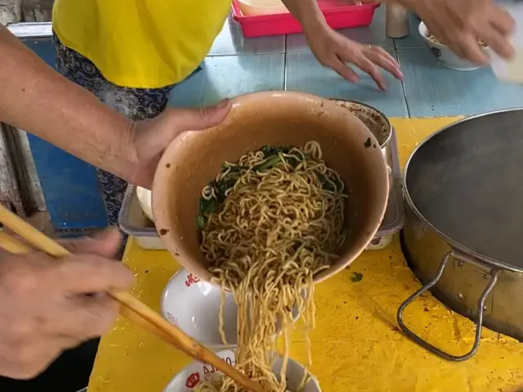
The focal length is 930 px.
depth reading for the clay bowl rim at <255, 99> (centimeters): 94
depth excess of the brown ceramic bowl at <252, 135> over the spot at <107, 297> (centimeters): 19
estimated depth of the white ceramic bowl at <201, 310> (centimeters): 99
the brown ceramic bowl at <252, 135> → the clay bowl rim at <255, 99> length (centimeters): 4
